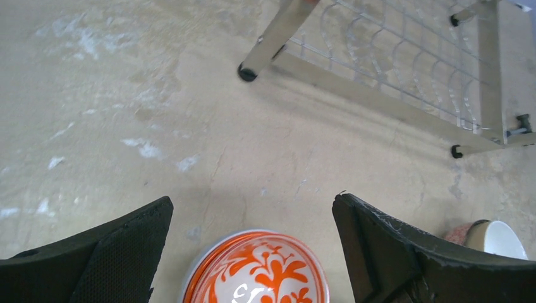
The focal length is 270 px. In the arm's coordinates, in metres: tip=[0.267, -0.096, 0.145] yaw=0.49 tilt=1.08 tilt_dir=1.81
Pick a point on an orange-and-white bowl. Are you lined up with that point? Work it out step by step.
Orange-and-white bowl: at (259, 267)
Going straight down, the gripper lands at: (206, 203)
Gap right in the image ≈ 0.039 m
Gap up in the image ≈ -0.056 m
Image right, in the arm's axes = (cos(yaw), sin(yaw)) = (cos(0.49), sin(0.49)) = (0.882, 0.471)
Image up, in the arm's axes = (-sin(yaw), cos(yaw)) = (-0.471, 0.882)
Move = gap right × image right + gap up × image up = 0.039 × (0.882, 0.471) + (-0.056) × (-0.471, 0.882) = (0.061, -0.031) m
Goal = tip + move = (0.267, -0.096) + (0.061, -0.031) = (0.328, -0.127) m
Distance to move = √(0.061² + (-0.031)²) = 0.068 m
Lined up (within 0.02 m)? 0.068 ≥ 0.02, so no
